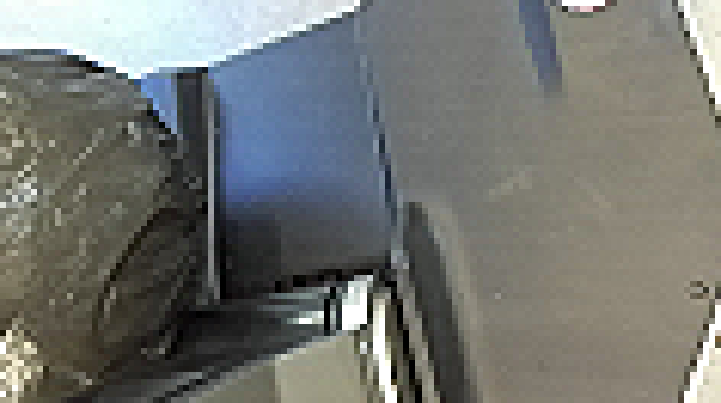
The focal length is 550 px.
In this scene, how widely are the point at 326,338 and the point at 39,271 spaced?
15.5 cm

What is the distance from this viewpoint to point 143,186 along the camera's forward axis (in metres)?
0.313

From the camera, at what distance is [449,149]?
410mm

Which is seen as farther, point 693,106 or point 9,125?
point 693,106

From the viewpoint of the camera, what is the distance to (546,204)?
38.6 cm

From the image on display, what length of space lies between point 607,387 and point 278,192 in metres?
0.299

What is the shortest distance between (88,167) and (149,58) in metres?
0.650

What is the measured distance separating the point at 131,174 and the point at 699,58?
365 millimetres

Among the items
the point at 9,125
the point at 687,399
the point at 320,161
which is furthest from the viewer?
the point at 320,161

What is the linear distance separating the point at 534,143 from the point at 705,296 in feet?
0.470

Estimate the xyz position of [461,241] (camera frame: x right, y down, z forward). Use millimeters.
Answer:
(72, 29, 398)

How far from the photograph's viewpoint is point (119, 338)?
1.033ft

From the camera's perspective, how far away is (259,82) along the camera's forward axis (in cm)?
54.2

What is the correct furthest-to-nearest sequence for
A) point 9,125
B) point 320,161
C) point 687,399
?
1. point 320,161
2. point 687,399
3. point 9,125

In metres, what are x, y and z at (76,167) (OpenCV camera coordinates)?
(-0.155, -0.018, 0.298)

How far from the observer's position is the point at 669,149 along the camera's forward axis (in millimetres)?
368

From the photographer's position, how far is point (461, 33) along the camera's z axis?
1.370ft

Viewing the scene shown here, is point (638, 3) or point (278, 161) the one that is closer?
point (638, 3)

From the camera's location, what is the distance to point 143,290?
32.1 cm

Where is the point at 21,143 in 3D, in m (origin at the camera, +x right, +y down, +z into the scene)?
(-0.177, -0.030, 0.284)

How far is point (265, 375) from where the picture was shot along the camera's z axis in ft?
0.834

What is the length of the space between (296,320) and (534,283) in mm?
165

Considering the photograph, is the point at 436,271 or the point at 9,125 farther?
the point at 436,271
